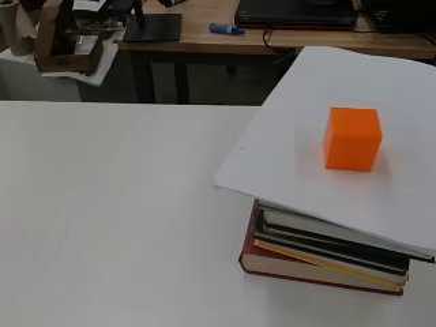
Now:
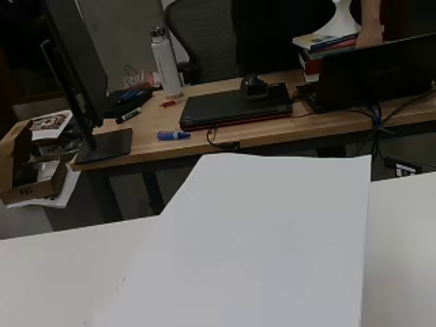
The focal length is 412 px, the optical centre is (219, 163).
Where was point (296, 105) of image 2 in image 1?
[359, 20]
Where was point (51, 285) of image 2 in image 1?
[117, 151]
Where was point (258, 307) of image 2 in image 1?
[386, 192]
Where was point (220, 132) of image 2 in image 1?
[275, 35]
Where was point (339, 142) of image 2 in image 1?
hidden
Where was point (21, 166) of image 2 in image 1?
[60, 35]
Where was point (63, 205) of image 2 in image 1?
[98, 83]
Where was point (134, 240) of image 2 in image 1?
[197, 124]
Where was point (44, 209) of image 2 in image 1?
[77, 84]
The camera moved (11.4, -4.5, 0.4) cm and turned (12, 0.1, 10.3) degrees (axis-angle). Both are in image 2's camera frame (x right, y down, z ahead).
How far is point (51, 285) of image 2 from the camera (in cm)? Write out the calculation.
Same point in image 1: (117, 151)
Lens distortion: small
Without the rotation = (117, 151) rotated by (-12, -0.1, -10.3) degrees = (121, 257)
Disparity in x = 121 - 51 = 70 px
Pixels from centre = 121 - 219 = -98 px
Depth = (focal length × move right - pixels from centre × move ahead) / disparity = (412 × 11.4 - (-98) × 0.4) / 70 = (4696.8 - (-39.2)) / 70 = 4736 / 70 = 67.7 cm
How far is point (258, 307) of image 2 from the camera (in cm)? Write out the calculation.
Same point in image 1: (386, 192)
Lens distortion: small
Without the rotation = (386, 192) rotated by (-12, -0.1, -10.3) degrees = (401, 249)
Disparity in x = 401 - 258 = 143 px
Pixels from centre = 401 - 219 = 182 px
Depth = (focal length × move right - pixels from centre × move ahead) / disparity = (412 × 11.4 - 182 × 0.4) / 143 = (4696.8 - 72.8) / 143 = 4624 / 143 = 32.3 cm
